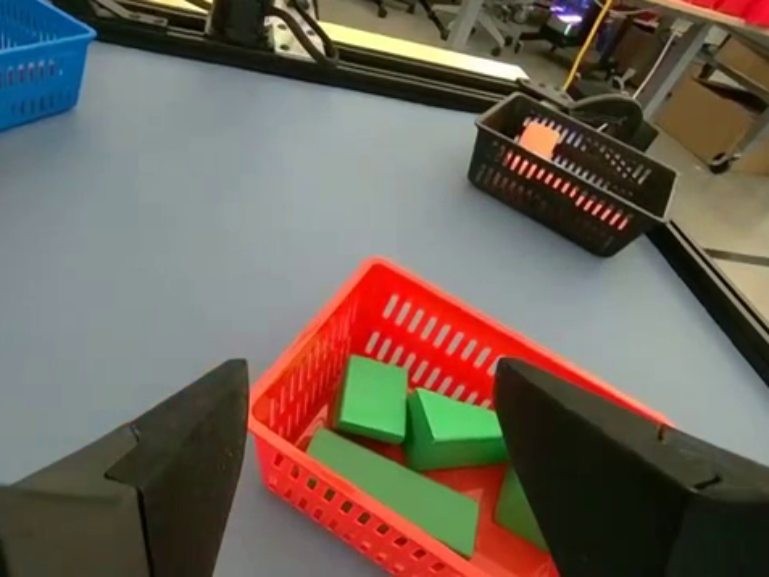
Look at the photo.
Image up/down needed from the gripper axis for the blue tray near (5, 60): Up
the blue tray near (5, 60) lateral offset from jaws: 19.3cm to the left
depth reading for the blue tray near (5, 60): 29.8cm
